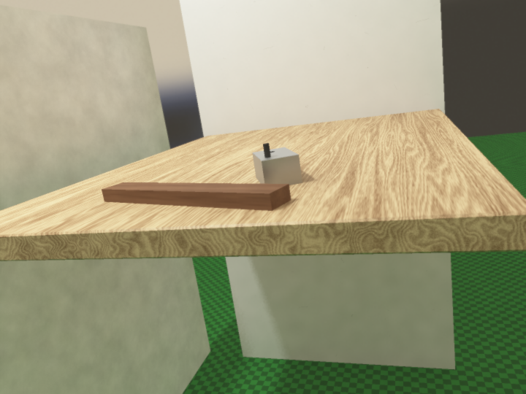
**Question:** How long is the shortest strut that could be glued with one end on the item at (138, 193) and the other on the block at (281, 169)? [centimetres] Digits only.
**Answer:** 3.5

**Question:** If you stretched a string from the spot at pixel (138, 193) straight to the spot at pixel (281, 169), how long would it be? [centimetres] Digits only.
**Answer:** 16.6

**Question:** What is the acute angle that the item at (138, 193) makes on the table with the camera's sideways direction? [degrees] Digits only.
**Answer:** 35

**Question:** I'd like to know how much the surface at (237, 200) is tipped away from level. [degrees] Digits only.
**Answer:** 90

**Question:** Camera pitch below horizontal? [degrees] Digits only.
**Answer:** 14

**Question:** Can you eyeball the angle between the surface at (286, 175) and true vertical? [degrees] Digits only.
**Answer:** 0

